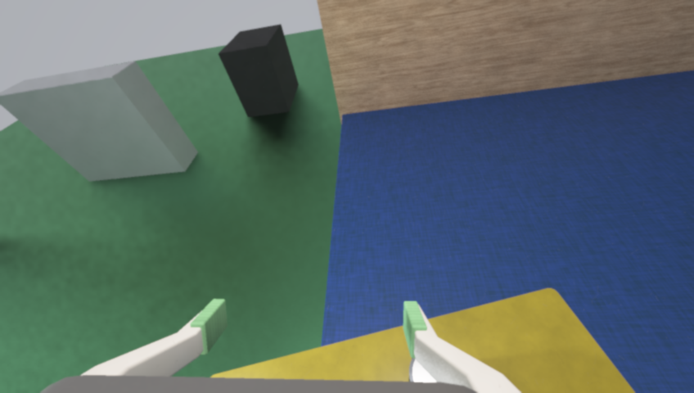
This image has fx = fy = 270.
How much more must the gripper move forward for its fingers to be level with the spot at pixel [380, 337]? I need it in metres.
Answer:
About 0.317 metres.
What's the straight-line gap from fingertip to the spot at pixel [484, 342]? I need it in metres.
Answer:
Something like 0.436 metres.
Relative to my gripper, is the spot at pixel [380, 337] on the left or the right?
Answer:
Confirmed: right.
